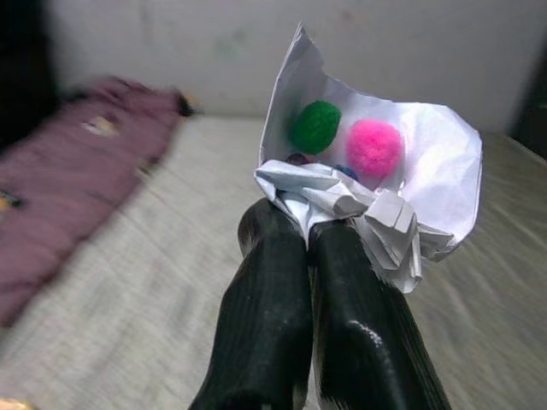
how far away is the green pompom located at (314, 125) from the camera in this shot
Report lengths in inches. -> 4.8 inches.
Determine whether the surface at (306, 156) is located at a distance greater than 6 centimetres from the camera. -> Yes.
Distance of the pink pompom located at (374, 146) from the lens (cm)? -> 13.1 centimetres.
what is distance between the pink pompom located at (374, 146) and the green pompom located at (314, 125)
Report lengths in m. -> 0.026 metres.
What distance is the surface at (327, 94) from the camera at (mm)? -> 134 millimetres.
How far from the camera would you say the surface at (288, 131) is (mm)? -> 118 millimetres.
